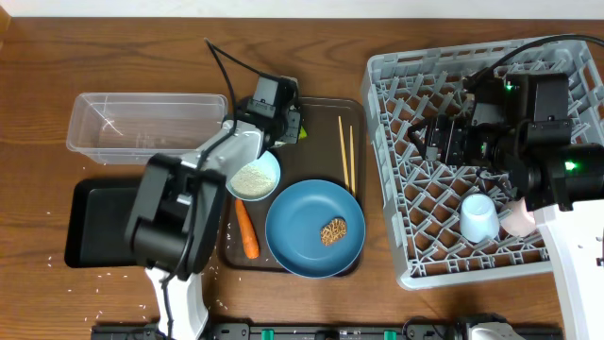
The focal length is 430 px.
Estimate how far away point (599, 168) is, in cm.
42.8
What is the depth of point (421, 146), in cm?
62.7
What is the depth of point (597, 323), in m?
0.395
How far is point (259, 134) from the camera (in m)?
0.659
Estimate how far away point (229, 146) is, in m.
0.595
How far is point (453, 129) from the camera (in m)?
0.578
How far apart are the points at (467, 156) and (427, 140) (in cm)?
5.7
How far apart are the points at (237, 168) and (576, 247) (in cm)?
42.3
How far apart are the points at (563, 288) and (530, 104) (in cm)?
19.7
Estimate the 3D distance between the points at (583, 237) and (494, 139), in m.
0.173
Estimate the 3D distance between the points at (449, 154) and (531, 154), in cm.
13.9
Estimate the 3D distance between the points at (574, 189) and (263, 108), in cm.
47.4
